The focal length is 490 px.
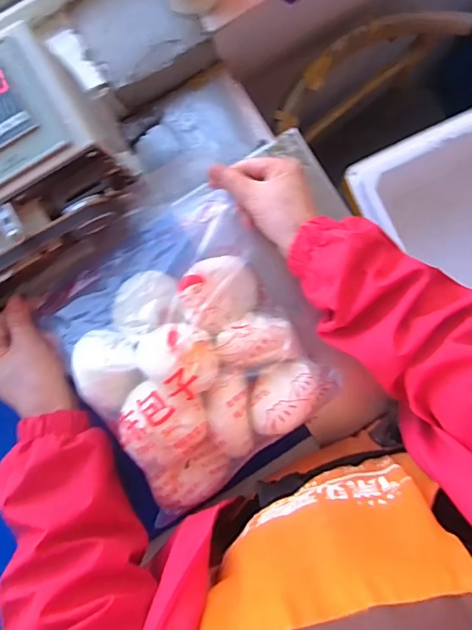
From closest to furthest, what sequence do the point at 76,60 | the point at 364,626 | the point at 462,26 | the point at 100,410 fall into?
the point at 364,626, the point at 100,410, the point at 76,60, the point at 462,26

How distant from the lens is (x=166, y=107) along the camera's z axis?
67.9cm

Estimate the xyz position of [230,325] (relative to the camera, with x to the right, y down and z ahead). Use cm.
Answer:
(-0.4, 0.8, 46.1)

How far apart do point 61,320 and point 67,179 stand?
136mm

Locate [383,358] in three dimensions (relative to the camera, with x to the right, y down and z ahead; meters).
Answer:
(0.115, 0.033, 0.385)

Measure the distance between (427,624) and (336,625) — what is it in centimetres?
4.1

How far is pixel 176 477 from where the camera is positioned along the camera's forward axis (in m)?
0.48

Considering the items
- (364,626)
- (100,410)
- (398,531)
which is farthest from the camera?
(100,410)

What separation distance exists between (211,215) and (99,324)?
0.15 m

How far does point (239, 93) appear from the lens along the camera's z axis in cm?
67.9

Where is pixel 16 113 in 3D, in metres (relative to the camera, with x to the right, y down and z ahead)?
(-0.188, -0.174, 0.421)

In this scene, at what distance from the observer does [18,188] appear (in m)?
0.43

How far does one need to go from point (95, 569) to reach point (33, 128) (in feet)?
1.19

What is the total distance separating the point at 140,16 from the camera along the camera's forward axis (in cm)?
60.5

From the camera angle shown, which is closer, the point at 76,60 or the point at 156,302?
the point at 156,302

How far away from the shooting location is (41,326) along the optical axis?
1.653 ft

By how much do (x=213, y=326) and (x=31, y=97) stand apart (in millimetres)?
253

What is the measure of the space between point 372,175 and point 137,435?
0.50 metres

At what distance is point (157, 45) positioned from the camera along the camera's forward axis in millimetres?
611

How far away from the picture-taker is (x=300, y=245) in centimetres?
42.2

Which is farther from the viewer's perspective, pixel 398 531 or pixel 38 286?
pixel 38 286

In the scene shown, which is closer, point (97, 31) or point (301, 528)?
point (301, 528)

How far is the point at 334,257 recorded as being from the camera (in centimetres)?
40.3
